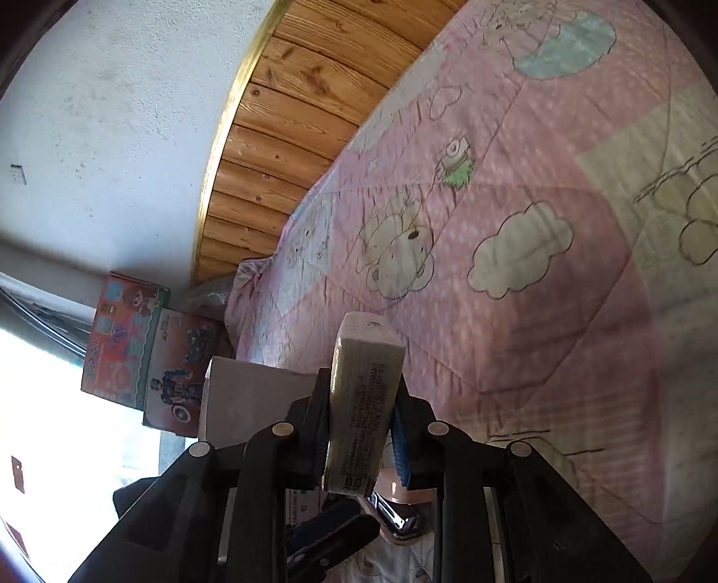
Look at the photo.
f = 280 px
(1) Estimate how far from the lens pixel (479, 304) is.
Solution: 14.5 centimetres.
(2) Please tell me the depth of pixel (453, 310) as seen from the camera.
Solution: 16.1 centimetres.
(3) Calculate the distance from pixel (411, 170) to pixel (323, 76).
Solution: 26.7 centimetres.
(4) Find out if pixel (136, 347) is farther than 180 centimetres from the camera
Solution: No.
